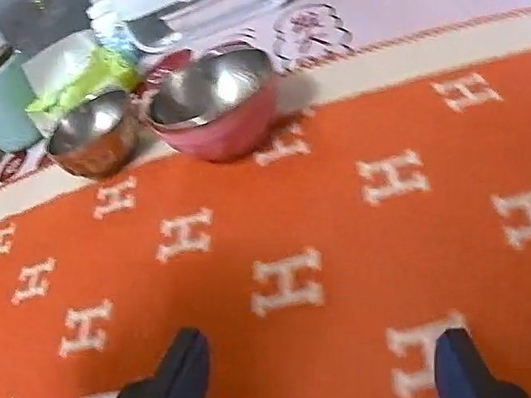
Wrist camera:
How broad is the steel bowl at (206, 127) in millimeters?

109 mm

What's the distance from my viewpoint to the steel bowl at (206, 127) in millimeters?

376 mm

